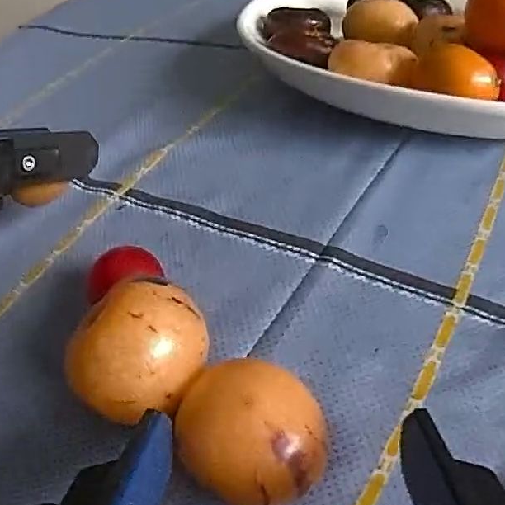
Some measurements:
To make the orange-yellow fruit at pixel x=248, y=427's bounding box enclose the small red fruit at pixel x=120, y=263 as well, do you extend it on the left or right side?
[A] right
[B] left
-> [B]
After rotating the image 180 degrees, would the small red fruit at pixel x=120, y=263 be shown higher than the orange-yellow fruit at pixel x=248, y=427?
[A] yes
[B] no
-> [B]
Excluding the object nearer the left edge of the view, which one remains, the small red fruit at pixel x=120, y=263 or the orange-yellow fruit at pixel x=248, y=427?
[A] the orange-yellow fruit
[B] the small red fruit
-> [A]
